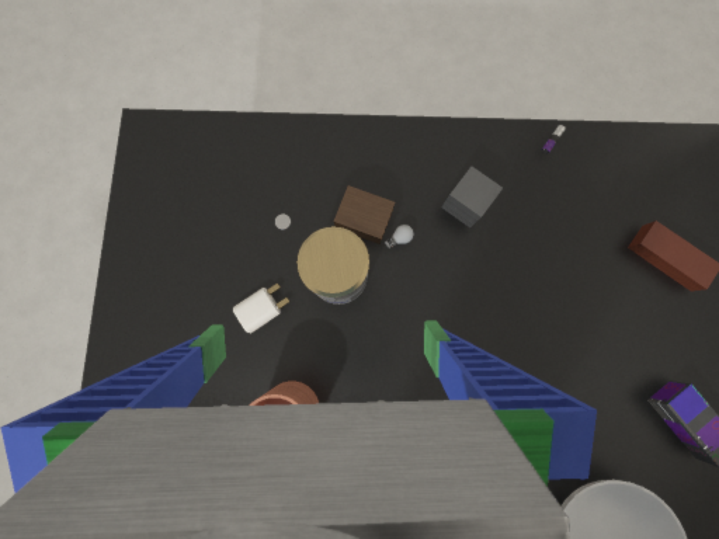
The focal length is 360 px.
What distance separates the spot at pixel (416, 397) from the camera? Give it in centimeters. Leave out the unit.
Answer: 45.3
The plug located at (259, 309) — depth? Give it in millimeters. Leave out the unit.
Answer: 451
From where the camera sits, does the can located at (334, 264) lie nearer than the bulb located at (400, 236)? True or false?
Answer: True
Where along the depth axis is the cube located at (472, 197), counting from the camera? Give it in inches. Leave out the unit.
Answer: 17.5
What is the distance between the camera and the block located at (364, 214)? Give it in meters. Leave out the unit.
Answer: 0.460
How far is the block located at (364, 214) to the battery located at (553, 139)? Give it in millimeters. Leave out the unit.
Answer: 284
